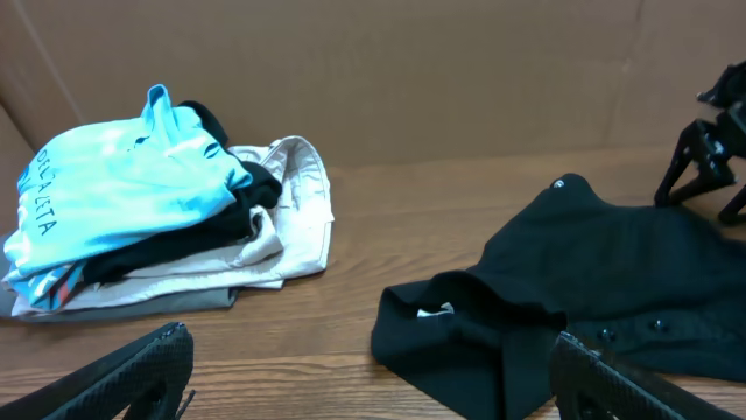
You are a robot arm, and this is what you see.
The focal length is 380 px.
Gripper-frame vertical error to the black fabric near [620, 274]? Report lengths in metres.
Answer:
Down by 0.133 m
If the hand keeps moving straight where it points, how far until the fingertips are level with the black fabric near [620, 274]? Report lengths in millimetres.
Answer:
216 mm
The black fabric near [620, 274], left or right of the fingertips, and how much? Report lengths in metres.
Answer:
Right by 0.227 m
